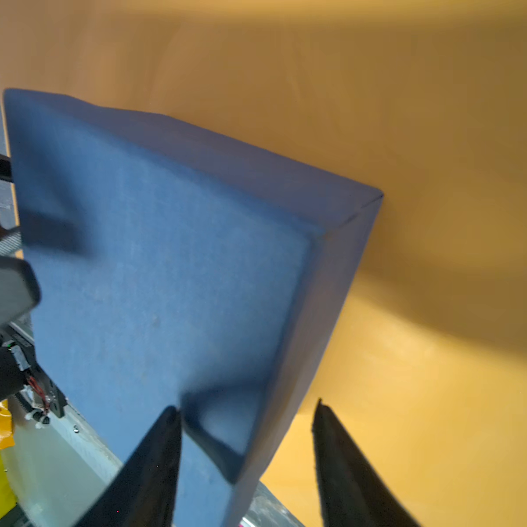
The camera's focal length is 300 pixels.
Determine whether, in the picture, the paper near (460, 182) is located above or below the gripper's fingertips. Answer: The paper near (460, 182) appears above the gripper's fingertips in the picture.
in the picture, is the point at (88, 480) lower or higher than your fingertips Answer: In the picture, the point at (88, 480) appears lower than the fingertips.
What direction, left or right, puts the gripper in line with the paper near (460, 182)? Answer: I'd say right.
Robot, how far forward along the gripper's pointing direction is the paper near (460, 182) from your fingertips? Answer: Roughly 3.8 centimetres ahead of the tips.
